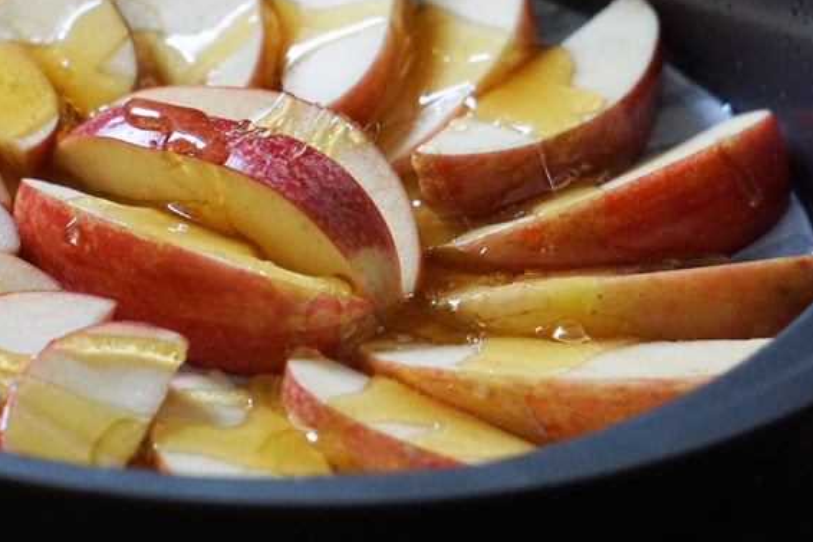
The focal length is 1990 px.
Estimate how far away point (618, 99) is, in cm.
40.6
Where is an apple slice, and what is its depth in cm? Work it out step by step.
Location: (556, 377)
Edge pixels: (364, 368), (769, 340)
Size in pixels = sqrt((769 - 364)**2 + (368 - 340)**2) = 406 px
Actual size ~ 7.0 cm
Depth = focal length * actual size / size in pixels = 1990 * 7.0 / 406 = 34.3 cm
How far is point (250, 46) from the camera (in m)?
0.424
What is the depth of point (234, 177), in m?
0.360
